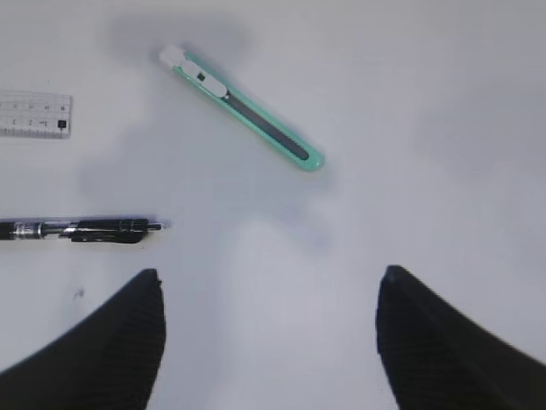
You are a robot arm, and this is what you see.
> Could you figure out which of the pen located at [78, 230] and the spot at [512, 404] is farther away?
The pen located at [78, 230].
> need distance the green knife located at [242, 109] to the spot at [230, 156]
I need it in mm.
Roughly 33 mm.
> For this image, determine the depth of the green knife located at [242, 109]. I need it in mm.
Roughly 281 mm.
